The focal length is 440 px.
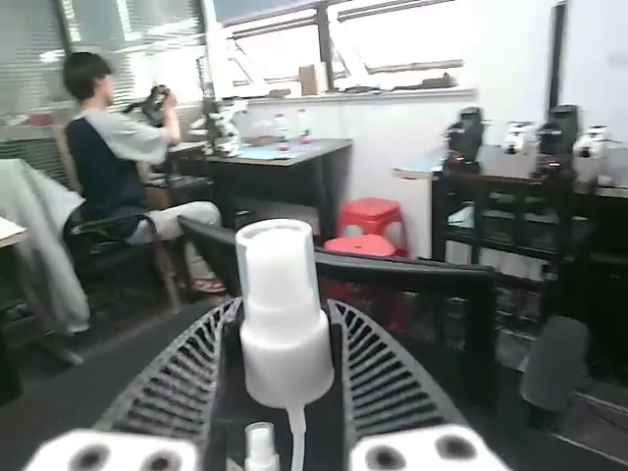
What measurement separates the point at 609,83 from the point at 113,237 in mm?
1990

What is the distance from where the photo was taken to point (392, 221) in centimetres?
219.2

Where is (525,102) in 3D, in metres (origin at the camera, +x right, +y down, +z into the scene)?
(0.861, -0.509, 1.768)

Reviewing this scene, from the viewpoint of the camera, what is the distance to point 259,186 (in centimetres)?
257.0

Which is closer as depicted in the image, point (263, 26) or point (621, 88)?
point (621, 88)

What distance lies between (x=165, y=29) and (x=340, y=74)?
115.4cm

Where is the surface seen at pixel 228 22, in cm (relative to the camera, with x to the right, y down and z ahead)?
(-45.9, -121.1, 258.6)

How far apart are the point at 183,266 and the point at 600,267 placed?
171.0 cm

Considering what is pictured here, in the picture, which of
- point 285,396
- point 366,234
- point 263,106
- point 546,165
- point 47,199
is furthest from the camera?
point 263,106

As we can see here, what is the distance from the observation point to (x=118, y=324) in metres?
2.047

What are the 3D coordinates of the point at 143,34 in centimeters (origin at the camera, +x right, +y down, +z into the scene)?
(-95.2, -114.3, 260.0)

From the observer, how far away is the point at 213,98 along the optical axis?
258.6cm

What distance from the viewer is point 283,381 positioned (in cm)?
11.8

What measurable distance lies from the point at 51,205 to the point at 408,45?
1642mm

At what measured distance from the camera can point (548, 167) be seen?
123.1 cm

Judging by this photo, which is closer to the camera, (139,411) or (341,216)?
(139,411)

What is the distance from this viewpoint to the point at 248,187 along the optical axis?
262.2 centimetres

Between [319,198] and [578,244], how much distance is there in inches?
49.90

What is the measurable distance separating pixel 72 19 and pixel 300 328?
2.799 meters

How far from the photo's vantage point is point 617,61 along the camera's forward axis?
4.833ft

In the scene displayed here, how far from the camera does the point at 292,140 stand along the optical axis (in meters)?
2.487

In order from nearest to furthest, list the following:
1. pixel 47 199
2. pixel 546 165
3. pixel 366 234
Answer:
pixel 546 165 < pixel 47 199 < pixel 366 234

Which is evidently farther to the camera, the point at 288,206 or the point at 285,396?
the point at 288,206
